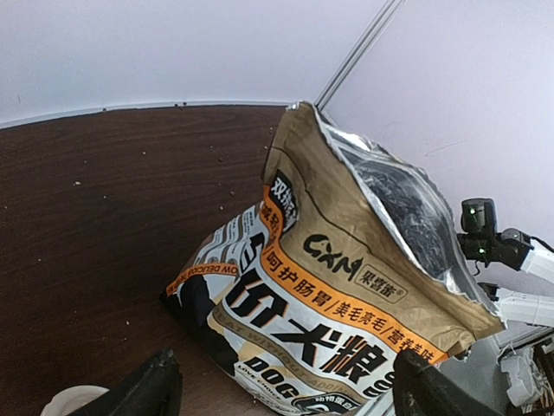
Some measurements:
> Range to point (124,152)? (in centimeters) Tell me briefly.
Looks like 46.2 centimeters.
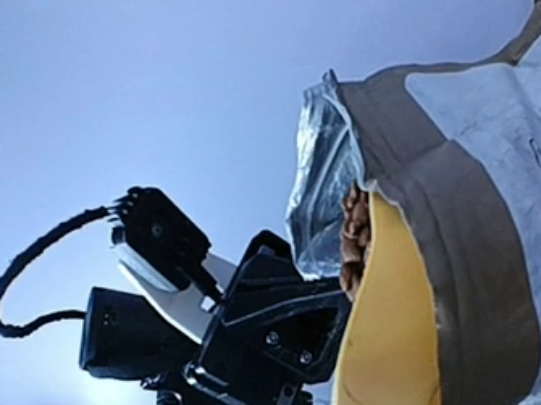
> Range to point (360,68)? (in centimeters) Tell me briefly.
Looks like 75.5 centimeters.
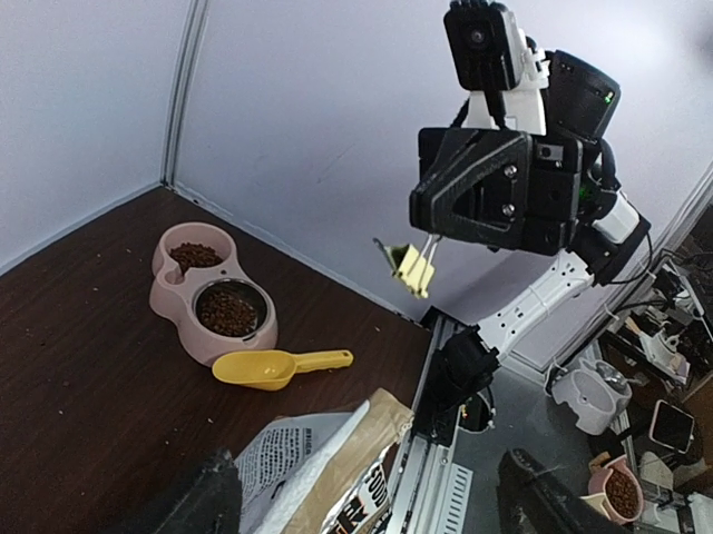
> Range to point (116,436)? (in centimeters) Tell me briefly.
Looks like 36.5 centimeters.
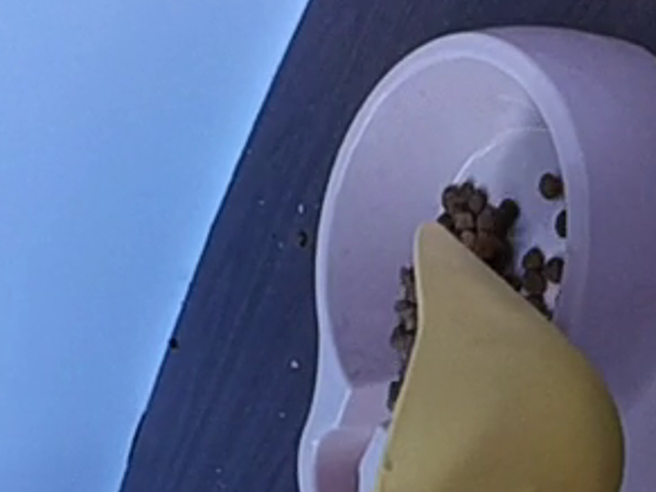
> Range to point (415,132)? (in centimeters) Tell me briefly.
Looks like 27.3 centimeters.
